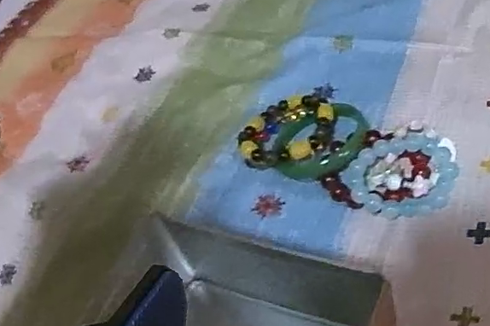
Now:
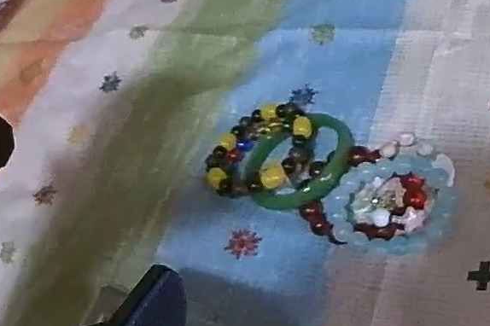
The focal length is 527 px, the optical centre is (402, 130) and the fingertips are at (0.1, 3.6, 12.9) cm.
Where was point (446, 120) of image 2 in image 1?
[449, 113]
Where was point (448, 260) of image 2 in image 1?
[450, 220]
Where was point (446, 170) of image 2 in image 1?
[449, 149]
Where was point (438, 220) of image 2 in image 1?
[441, 188]
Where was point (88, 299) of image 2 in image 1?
[117, 252]
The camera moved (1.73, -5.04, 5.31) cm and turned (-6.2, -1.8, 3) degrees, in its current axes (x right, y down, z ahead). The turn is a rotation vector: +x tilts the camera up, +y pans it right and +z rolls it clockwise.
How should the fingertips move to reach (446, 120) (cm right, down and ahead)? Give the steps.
Match in image 1: (449, 113)
Lens distortion: small
Corrected for the turn = (449, 113) rotated by (6.2, 1.8, -3) degrees = (464, 52)
Disparity in y = 52 − 120 = -68 px
Pixels from centre = 52 − 130 = -78 px
Depth = (focal length × move down − pixels from centre × move ahead) / disparity = (527 × (-5.04) − (-78) × 5.31) / (-68) = (-2656.08 − (-414.18)) / (-68) = -2241.9 / (-68) = 33.0 cm
Right of the camera = (x − centre x) × depth / focal length = (446 − 402) × 33.0 / 527 = 2.8 cm
Down from the camera = (y − centre y) × depth / focal length = (120 − 130) × 33.0 / 527 = -0.6 cm
Offset = (right, down, depth) − fingertips = (2.8, -0.6, 33.0) − (0.1, 3.6, 12.9) = (2.7, -4.2, 20.1) cm
Between the fingers? no
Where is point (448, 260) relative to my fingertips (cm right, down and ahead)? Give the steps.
Match in image 1: (450, 220)
Lens distortion: small
Corrected for the turn = (450, 220) rotated by (6.2, 1.8, -3) degrees = (469, 159)
Disparity in y = 159 − 260 = -101 px
Pixels from centre = 159 − 130 = 29 px
Depth = (focal length × move down − pixels from centre × move ahead) / disparity = (527 × (-5.04) − 29 × 5.31) / (-101) = (-2656.08 − 153.99) / (-101) = -2810.07 / (-101) = 27.8 cm
Right of the camera ≈ 2.5 cm
Down from the camera ≈ 7.0 cm
Offset = (right, down, depth) − fingertips = (2.5, 7.0, 27.8) − (0.1, 3.6, 12.9) = (2.4, 3.4, 14.9) cm
Between the fingers? no
